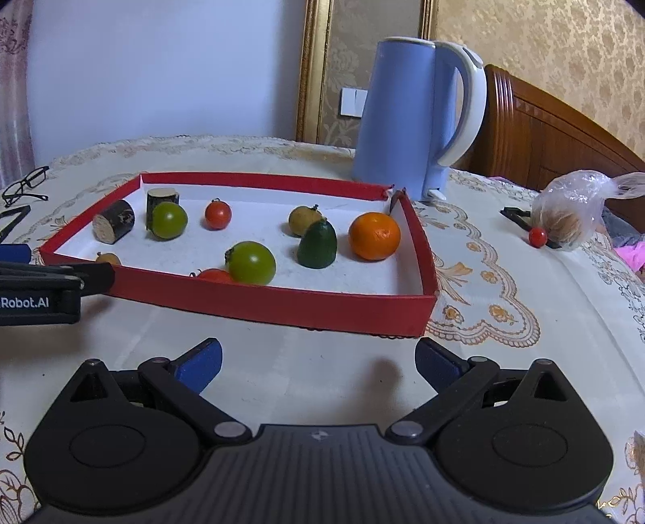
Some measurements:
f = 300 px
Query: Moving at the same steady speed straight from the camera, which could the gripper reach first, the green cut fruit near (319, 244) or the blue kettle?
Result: The green cut fruit.
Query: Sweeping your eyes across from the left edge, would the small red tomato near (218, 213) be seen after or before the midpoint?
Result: Before.
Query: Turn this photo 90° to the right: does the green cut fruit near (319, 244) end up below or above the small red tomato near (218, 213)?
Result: Below.
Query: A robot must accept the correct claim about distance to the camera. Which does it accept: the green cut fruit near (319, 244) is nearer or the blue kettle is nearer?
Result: The green cut fruit is nearer.
